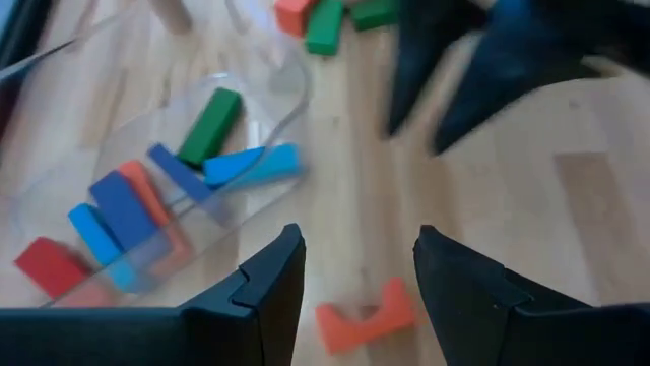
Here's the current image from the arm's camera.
[request] Would you say the green bar located at (201, 146) is left or right of the gripper?
[reply] left
[request] How far away from the fingertips is the red arch block located at (346, 333) in centimeters?
[reply] ~11.8 cm
[request] how far in front of the tool tip is the green bar located at (201, 146), along the approach
Give it in centimeters.
[reply] ~17.0 cm
